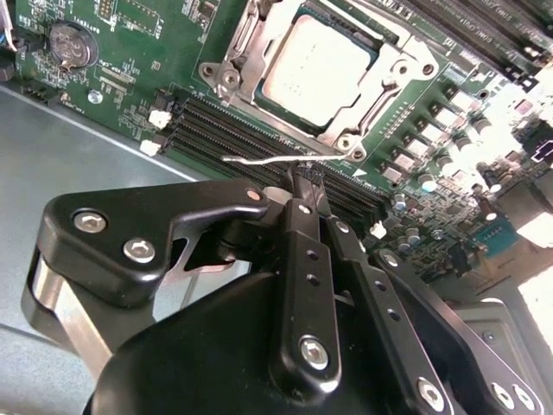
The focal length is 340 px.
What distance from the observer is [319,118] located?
6.99 inches

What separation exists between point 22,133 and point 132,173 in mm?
57

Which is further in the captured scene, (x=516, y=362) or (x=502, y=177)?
(x=502, y=177)

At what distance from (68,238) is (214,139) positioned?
141 mm

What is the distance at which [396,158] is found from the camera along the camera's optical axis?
0.623 feet

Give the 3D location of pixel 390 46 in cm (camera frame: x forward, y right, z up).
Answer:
(15.3, 5.2, 7.2)

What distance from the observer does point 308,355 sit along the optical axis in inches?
2.46

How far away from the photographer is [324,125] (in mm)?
184

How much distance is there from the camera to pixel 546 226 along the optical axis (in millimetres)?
180

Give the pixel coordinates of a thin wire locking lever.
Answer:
[289, 159]

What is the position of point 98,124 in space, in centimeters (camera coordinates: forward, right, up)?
(20.5, -10.7, 4.9)

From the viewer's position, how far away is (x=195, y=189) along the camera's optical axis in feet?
0.33

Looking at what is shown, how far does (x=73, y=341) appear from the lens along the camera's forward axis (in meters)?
0.07

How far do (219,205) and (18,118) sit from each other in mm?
153

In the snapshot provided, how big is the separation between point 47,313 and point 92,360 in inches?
0.85

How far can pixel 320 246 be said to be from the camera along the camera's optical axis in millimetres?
100

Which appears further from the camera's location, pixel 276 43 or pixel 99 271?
pixel 276 43

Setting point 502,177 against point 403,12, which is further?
point 502,177
